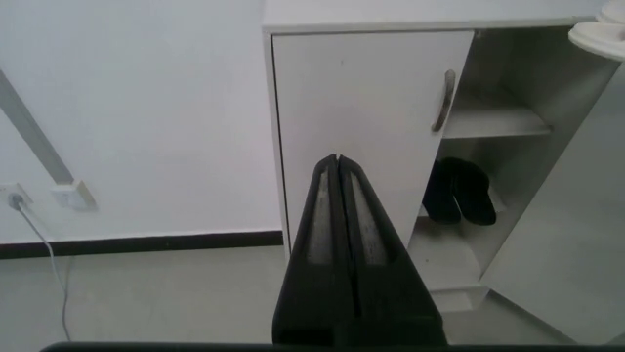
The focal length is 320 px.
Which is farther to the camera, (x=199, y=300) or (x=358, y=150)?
(x=199, y=300)

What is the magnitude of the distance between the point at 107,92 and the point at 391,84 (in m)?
0.563

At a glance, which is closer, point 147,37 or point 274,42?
point 274,42

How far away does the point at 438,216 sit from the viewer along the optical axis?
2.073ft

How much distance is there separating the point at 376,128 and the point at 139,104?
504mm

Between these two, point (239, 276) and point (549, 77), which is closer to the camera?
point (549, 77)

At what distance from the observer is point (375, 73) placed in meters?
0.365

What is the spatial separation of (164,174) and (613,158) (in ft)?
2.802

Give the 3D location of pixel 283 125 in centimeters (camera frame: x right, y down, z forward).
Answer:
(-3.3, -6.7, 39.6)

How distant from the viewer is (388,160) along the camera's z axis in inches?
18.00

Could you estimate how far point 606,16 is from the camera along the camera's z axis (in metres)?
0.300

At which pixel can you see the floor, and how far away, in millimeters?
(146, 292), 877 millimeters

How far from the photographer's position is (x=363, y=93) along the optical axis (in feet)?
1.249

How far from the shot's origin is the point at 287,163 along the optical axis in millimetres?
439

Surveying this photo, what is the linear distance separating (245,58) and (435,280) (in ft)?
2.118

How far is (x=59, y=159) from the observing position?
73.0cm

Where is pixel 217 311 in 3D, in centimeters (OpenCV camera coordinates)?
(-24.4, 34.3, 83.8)

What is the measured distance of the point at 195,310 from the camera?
2.757 feet
